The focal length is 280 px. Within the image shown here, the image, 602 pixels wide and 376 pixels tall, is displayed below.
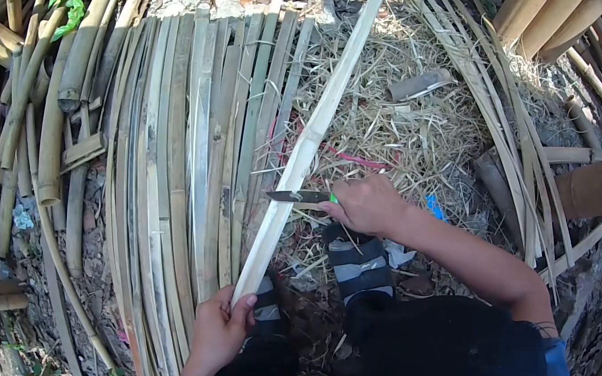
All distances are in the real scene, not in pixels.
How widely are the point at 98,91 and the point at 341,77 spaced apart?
697 millimetres

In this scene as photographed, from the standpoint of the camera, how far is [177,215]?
523mm

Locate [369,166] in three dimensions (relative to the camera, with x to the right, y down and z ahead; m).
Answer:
(0.133, -0.041, 0.523)

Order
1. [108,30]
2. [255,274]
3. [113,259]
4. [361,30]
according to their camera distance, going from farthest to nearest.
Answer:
1. [108,30]
2. [113,259]
3. [361,30]
4. [255,274]

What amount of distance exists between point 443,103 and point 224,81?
494mm

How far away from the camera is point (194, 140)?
533 millimetres

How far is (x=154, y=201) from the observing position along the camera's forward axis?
0.523 metres

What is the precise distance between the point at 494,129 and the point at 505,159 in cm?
6.3

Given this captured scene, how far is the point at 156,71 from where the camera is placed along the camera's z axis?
1.845ft

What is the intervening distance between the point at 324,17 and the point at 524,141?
561 mm

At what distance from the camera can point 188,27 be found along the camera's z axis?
0.576m

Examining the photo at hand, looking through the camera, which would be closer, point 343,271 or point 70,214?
point 343,271

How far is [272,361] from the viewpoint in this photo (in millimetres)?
492

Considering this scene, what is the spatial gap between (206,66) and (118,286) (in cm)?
56.0

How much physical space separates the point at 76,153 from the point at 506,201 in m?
1.014

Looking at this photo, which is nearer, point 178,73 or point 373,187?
point 373,187

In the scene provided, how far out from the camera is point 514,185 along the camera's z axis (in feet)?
1.344

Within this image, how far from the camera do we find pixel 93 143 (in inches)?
20.68

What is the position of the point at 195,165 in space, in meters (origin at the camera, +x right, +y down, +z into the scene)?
(-0.215, -0.047, 0.530)

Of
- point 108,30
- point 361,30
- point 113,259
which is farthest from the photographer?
point 108,30

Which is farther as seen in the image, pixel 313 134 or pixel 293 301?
pixel 293 301

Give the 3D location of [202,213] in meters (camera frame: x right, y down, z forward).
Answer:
(-0.196, 0.049, 0.522)

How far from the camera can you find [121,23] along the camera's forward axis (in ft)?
2.059
